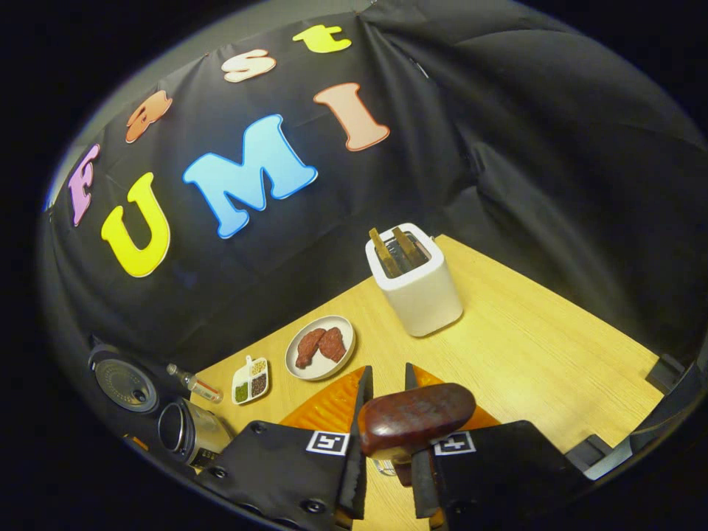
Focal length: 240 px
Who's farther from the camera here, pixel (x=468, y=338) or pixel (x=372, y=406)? pixel (x=468, y=338)
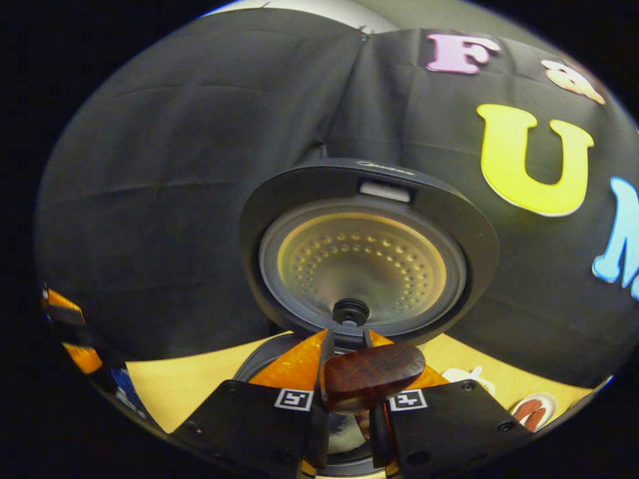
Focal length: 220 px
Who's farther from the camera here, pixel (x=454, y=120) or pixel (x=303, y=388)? pixel (x=454, y=120)
